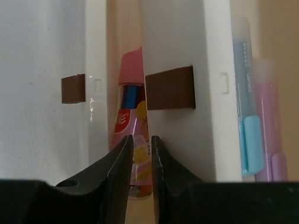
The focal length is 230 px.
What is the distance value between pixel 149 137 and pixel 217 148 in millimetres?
72

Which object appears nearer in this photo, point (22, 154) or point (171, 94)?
point (171, 94)

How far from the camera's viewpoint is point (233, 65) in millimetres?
96

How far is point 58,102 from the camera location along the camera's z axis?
0.281 meters

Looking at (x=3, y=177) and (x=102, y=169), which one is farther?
(x=3, y=177)

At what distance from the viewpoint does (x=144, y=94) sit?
0.193m

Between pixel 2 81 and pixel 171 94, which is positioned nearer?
pixel 171 94

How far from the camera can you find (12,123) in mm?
261

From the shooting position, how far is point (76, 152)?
0.288 meters

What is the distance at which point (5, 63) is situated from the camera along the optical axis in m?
0.259

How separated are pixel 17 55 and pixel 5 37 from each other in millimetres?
22

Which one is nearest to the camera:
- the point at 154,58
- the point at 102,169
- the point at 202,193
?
the point at 202,193

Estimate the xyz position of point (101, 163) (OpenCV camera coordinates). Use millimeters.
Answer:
(-20, 21, 95)

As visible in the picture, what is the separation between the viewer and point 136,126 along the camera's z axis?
0.603 ft

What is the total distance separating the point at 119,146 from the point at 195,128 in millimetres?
41

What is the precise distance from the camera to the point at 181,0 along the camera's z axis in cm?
11.0

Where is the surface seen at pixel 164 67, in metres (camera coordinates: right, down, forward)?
(0.008, -0.025, 0.131)

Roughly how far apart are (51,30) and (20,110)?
0.102 metres

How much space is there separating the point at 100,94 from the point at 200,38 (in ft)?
0.263

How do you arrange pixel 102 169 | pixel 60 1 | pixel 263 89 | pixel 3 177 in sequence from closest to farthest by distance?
pixel 102 169, pixel 263 89, pixel 3 177, pixel 60 1

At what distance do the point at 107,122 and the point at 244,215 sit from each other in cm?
13.2

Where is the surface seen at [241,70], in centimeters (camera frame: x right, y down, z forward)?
(6.7, -3.0, 16.9)

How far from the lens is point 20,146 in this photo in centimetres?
26.4
